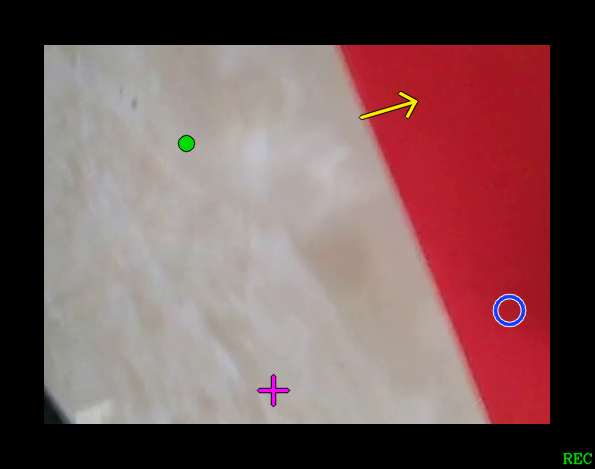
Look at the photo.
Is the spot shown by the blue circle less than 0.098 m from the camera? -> no
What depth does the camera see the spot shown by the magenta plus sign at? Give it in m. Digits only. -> 0.203
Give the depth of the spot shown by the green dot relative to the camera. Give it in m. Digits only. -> 0.216
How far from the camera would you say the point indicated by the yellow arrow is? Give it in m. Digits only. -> 0.138
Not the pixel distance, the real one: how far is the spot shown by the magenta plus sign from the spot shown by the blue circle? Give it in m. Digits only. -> 0.092
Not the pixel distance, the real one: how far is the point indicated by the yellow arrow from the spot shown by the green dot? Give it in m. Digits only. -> 0.096
